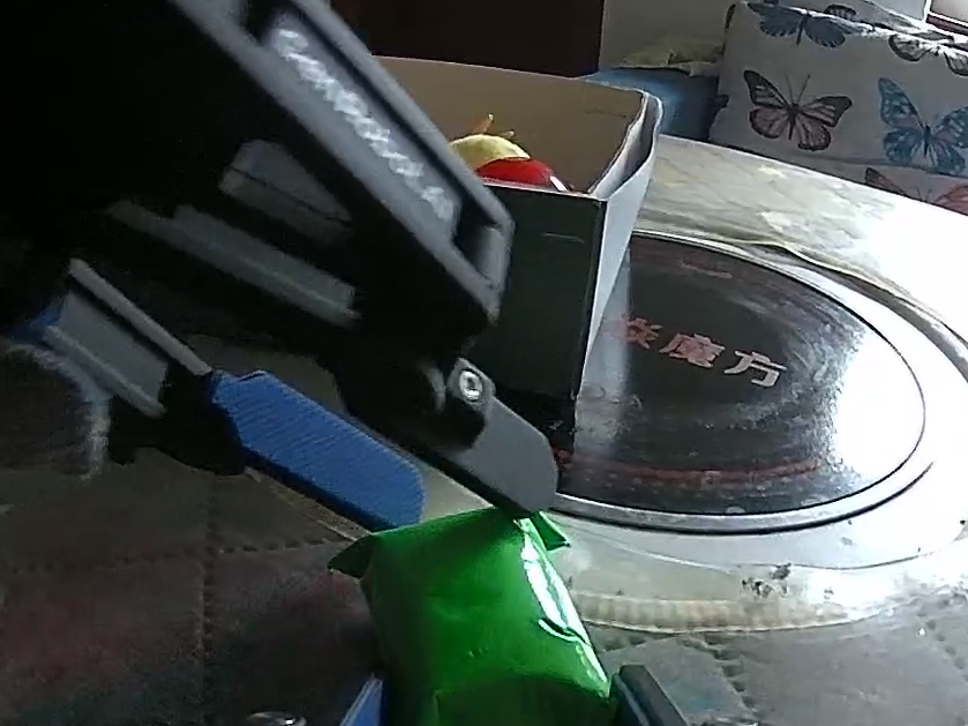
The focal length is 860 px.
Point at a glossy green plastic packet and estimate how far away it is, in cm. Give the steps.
Pixel: (497, 675)
Opposite edges: (387, 668), (574, 607)
Size in the image = sqrt((574 - 387)^2 + (668 - 607)^2) = 197 px
Physical size ≈ 3.2 cm
Distance from the camera = focal length * physical size / size in the image = 860 * 3.2 / 197 = 14.0 cm
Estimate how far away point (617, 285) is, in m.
0.36
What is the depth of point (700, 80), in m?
1.53
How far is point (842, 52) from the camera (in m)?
1.38
